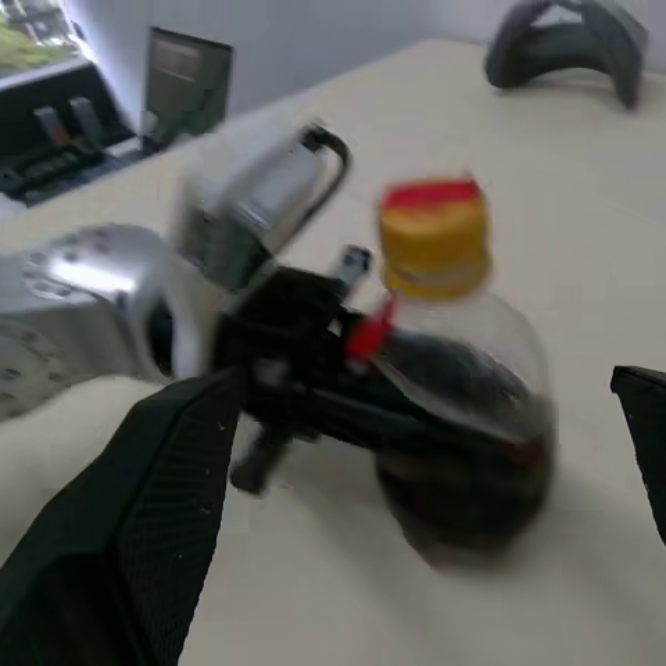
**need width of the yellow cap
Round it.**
Approx. 3 cm.

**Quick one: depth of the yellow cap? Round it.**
Approx. 14 cm.

